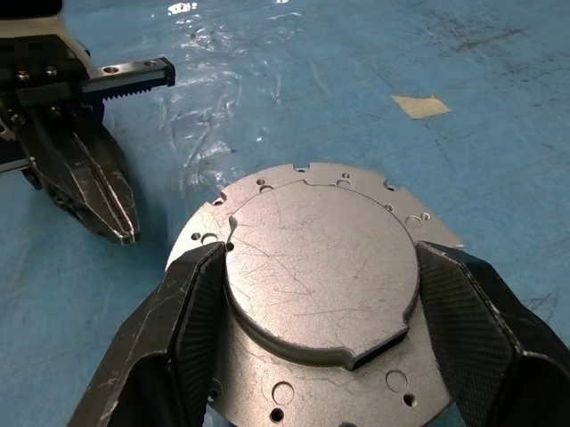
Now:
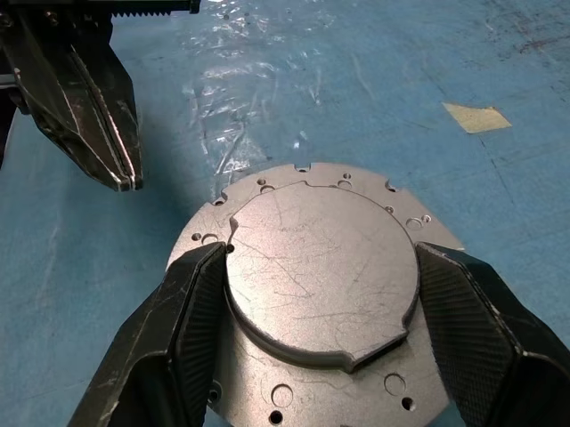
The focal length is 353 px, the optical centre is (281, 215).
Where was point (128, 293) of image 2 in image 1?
[100, 276]
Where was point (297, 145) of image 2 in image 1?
[259, 138]
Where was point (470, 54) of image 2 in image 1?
[414, 55]
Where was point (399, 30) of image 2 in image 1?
[351, 39]
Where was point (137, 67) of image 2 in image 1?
hidden
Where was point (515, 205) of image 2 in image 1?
[457, 174]
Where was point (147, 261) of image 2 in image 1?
[118, 246]
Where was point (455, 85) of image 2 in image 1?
[401, 81]
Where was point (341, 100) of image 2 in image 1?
[299, 99]
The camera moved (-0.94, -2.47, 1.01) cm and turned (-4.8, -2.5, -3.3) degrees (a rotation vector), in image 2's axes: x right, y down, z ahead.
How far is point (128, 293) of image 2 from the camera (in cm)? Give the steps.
In image 1: (100, 276)
Lens distortion: small
Corrected for the turn = (100, 276) rotated by (4.8, 2.5, 3.3) degrees = (118, 235)
Disparity in y = 235 - 293 = -58 px
Pixels from centre = 235 - 215 = 20 px
Depth = (focal length * move down - pixels from centre * move ahead) / disparity = (353 * (-2.47) - 20 * 1.01) / (-58) = (-871.91 - 20.2) / (-58) = -892.11 / (-58) = 15.4 cm
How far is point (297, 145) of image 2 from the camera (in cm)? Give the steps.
In image 1: (259, 138)
Lens distortion: small
Corrected for the turn = (259, 138) rotated by (4.8, 2.5, 3.3) degrees = (280, 106)
Disparity in y = 106 - 145 = -39 px
Pixels from centre = 106 - 215 = -109 px
Depth = (focal length * move down - pixels from centre * move ahead) / disparity = (353 * (-2.47) - (-109) * 1.01) / (-39) = (-871.91 - (-110.09)) / (-39) = -761.82 / (-39) = 19.5 cm
